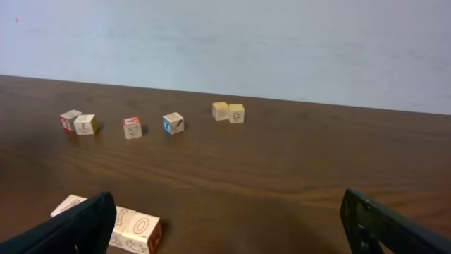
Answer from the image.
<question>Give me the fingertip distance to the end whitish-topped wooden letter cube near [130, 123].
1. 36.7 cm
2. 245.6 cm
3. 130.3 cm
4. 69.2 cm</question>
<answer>1. 36.7 cm</answer>
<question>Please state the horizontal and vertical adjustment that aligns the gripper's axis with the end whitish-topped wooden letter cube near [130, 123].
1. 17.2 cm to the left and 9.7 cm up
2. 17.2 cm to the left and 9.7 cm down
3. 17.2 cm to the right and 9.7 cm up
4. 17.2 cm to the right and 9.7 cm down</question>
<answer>2. 17.2 cm to the left and 9.7 cm down</answer>
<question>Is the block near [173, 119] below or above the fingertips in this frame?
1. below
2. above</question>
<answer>2. above</answer>
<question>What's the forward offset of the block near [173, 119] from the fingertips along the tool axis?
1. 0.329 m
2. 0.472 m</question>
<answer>1. 0.329 m</answer>
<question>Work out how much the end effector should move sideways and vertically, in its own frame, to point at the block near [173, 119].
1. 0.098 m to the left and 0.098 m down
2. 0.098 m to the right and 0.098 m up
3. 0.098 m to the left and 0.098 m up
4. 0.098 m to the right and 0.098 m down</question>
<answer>1. 0.098 m to the left and 0.098 m down</answer>
